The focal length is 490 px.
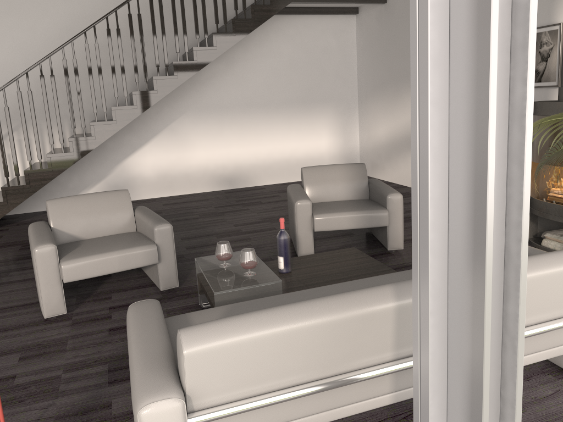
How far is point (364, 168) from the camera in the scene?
482 centimetres

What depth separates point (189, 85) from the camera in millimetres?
7411

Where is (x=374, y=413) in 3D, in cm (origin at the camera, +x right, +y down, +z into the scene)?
(41, 98, 215)

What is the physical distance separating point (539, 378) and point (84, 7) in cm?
689

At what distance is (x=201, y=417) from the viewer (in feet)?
5.06

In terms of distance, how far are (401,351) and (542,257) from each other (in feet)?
2.27

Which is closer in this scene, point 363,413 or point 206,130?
point 363,413

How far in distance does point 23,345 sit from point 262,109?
217 inches

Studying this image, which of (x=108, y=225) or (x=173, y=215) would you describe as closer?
(x=108, y=225)

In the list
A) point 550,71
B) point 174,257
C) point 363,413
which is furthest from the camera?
point 550,71

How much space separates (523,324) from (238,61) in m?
6.98

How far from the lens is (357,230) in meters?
5.06

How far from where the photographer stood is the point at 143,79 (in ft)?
23.6

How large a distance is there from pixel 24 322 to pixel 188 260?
1457 millimetres

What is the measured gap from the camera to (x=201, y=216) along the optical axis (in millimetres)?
6114

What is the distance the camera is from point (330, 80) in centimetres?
815

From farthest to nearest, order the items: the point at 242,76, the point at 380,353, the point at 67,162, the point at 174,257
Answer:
the point at 242,76
the point at 67,162
the point at 174,257
the point at 380,353

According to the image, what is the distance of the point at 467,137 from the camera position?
1087 mm

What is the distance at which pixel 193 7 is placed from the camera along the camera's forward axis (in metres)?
6.31

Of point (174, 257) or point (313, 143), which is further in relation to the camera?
point (313, 143)

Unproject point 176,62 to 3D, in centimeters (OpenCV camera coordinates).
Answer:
(-137, -168, 634)

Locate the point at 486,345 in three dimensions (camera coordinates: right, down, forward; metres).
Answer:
(0.47, 0.35, 1.11)

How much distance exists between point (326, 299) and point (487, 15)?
101 centimetres
